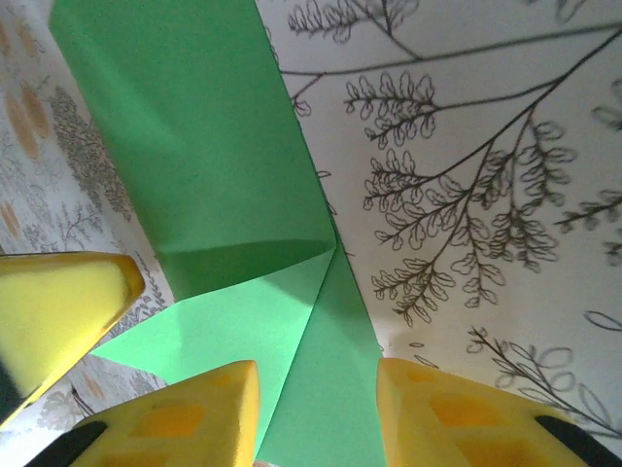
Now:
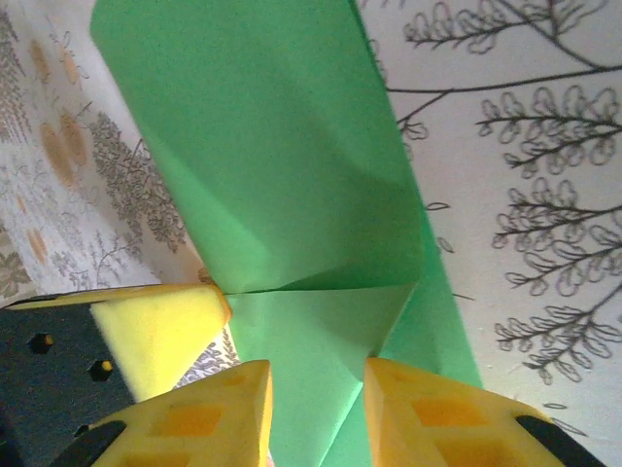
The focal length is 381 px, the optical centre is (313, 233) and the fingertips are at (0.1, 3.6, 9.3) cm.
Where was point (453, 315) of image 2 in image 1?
[348, 272]
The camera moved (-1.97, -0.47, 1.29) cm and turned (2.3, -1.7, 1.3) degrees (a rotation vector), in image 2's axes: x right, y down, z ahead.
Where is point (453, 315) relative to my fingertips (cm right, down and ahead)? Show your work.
In image 1: (348, 272)
Lens distortion: small
Corrected for the turn = (348, 272) rotated by (-2.3, 1.7, -1.3) degrees = (361, 287)
Disparity in x = 361 − 453 = -92 px
Pixels from centre = 361 − 313 = 48 px
Depth = (focal length × move right − pixels from centre × move ahead) ÷ disparity = (381 × (-1.97) − 48 × 1.29) ÷ (-92) = (-750.57 − 61.92) ÷ (-92) = -812.49 ÷ (-92) = 8.8 cm
Right of the camera = (x − centre x) × depth ÷ focal length = (453 − 313) × 8.8 ÷ 381 = 3.2 cm
Down from the camera = (y − centre y) × depth ÷ focal length = (315 − 233) × 8.8 ÷ 381 = 1.9 cm
From the fingertips = (right, down, depth) − fingertips = (3.2, 1.9, 8.8) − (0.1, 3.6, 9.3) = (3.1, -1.7, -0.5) cm
Is that point where the fingertips would close? maybe
